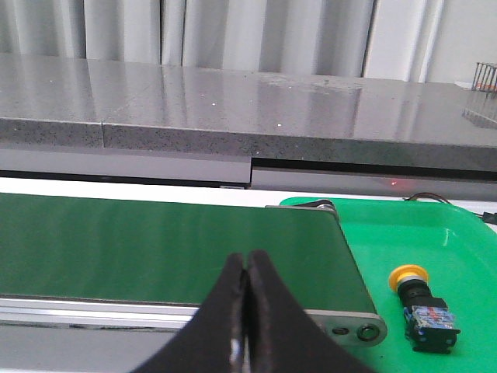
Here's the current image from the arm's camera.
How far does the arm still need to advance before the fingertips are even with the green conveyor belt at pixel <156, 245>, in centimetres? Roughly 19.2 cm ahead of the tips.
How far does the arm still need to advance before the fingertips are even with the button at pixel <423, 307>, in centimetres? Roughly 18.2 cm ahead of the tips.
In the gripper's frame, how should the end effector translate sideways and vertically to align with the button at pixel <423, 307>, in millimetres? Aligning the claw with the button at pixel <423, 307> in gripper coordinates takes 152 mm to the right and 156 mm down.
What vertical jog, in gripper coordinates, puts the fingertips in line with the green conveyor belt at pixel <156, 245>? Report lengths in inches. In the end effector's frame, the vertical correction needed to align with the green conveyor belt at pixel <156, 245> is 4.0 in down.
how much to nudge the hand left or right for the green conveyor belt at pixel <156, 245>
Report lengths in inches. For the green conveyor belt at pixel <156, 245>: 3.2 in to the left.
